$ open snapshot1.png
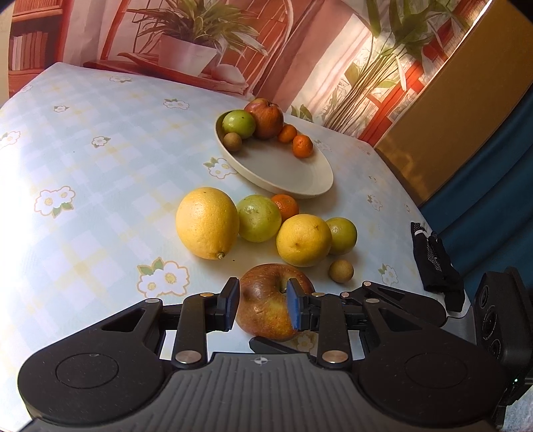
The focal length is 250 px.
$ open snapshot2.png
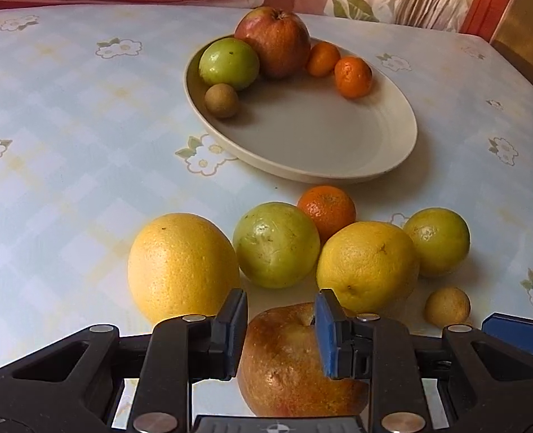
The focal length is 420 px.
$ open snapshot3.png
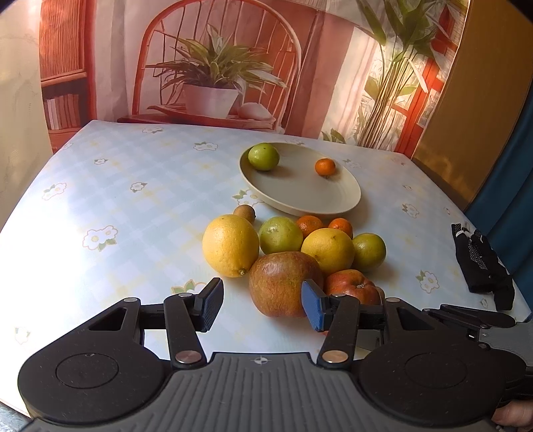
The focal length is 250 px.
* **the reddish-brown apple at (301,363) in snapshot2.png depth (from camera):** 145 mm.
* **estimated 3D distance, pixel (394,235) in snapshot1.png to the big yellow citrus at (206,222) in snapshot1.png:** 371 mm.
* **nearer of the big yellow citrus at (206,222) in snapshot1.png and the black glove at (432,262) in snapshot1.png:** The big yellow citrus.
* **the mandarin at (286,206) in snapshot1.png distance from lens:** 276 mm.
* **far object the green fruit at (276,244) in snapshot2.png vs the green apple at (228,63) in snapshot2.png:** The green apple.
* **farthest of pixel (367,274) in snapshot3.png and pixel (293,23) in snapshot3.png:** Pixel (293,23) in snapshot3.png.
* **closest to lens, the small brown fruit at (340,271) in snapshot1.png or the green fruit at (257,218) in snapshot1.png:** The green fruit.
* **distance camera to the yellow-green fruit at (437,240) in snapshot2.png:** 245 mm.
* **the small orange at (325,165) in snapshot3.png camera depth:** 405 mm.
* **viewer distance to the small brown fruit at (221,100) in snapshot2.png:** 308 mm.
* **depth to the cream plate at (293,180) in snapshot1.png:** 363 mm.
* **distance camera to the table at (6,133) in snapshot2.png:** 272 mm.
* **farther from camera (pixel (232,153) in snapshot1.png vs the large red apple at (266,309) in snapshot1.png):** Pixel (232,153) in snapshot1.png.
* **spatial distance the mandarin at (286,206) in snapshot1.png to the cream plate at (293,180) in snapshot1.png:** 100 mm.
